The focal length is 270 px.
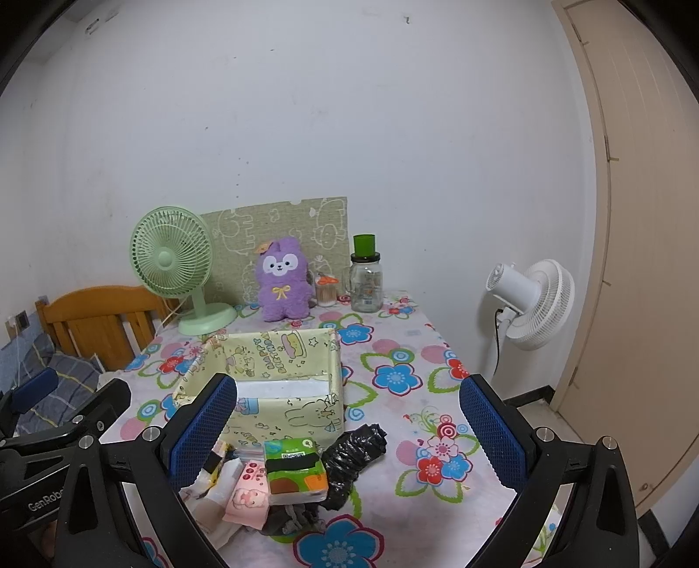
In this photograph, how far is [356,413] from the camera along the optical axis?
1.153 ft

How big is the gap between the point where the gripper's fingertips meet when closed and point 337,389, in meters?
0.148

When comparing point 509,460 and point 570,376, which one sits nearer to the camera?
point 509,460

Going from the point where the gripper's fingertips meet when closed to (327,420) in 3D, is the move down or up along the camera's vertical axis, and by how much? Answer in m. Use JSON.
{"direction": "down", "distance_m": 0.090}

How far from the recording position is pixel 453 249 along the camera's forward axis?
0.768 meters

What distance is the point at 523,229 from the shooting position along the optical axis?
0.762 metres

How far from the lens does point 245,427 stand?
25.9 cm

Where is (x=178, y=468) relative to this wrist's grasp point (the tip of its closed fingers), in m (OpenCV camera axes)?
(-0.050, 0.012, -0.074)

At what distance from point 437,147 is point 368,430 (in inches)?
29.00

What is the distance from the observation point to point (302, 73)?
21.21 inches

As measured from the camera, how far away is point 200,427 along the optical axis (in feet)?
0.240

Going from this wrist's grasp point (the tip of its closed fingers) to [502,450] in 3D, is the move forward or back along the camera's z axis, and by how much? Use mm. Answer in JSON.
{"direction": "back", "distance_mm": 63}

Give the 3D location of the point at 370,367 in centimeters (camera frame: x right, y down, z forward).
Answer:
(4.0, 11.7, 45.1)

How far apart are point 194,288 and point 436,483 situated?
1.945 feet

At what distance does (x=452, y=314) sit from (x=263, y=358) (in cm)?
66.2

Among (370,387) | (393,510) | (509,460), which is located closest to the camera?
(509,460)

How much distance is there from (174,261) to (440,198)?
710mm

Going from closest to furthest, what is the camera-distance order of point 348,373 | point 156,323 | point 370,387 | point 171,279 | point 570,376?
point 370,387
point 348,373
point 171,279
point 156,323
point 570,376

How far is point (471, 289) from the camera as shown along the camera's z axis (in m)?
0.821

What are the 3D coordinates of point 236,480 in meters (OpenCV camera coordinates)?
(-0.114, 0.186, 0.214)

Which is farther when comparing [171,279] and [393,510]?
[171,279]

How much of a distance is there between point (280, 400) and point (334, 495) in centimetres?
11.2

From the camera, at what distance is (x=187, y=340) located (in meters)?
0.568

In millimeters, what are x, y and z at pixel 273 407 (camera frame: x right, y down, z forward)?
(-74, 109, 249)

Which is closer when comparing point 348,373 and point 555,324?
point 348,373

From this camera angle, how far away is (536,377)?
1.051 meters

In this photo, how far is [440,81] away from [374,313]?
722mm
